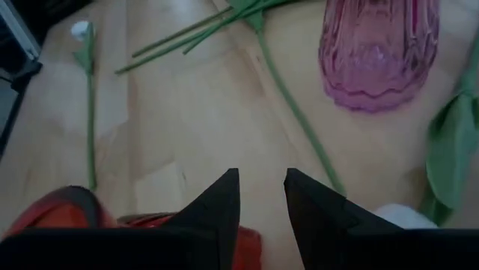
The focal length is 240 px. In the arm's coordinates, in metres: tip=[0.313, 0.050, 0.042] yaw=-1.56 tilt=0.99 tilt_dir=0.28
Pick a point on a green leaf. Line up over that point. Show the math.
Green leaf: pixel (453, 150)
Where the gripper would land: (291, 209)
Offset right in the image ~ 0.089 m
Offset up in the image ~ 0.018 m
Image right, in the arm's axes = (cos(yaw), sin(yaw)) = (cos(-1.56), sin(-1.56)) = (0.011, -1.000)
Image up, in the arm's axes = (-sin(yaw), cos(yaw)) = (1.000, 0.011)
Move = offset right * image right + offset up * image up = 0.089 * (0.011, -1.000) + 0.018 * (1.000, 0.011) = (0.019, -0.089) m
Goal = tip + move = (0.313, 0.050) + (0.019, -0.089) = (0.332, -0.039) m
Length of the move = sqrt(0.019**2 + (-0.089)**2) = 0.091 m
Lined up to begin with (within 0.02 m)? 0.091 >= 0.02, so no
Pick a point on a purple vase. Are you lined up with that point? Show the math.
Purple vase: pixel (378, 52)
Where the gripper would land: (291, 209)
Offset right in the image ~ 0.066 m
Offset up in the image ~ 0.067 m
Image right, in the arm's axes = (cos(yaw), sin(yaw)) = (cos(-1.56), sin(-1.56)) = (0.011, -1.000)
Image up, in the arm's axes = (-sin(yaw), cos(yaw)) = (1.000, 0.011)
Move = offset right * image right + offset up * image up = 0.066 * (0.011, -1.000) + 0.067 * (1.000, 0.011) = (0.068, -0.065) m
Goal = tip + move = (0.313, 0.050) + (0.068, -0.065) = (0.381, -0.015) m
Length of the move = sqrt(0.068**2 + (-0.065)**2) = 0.094 m
Lined up (within 0.02 m)? 0.094 >= 0.02, so no
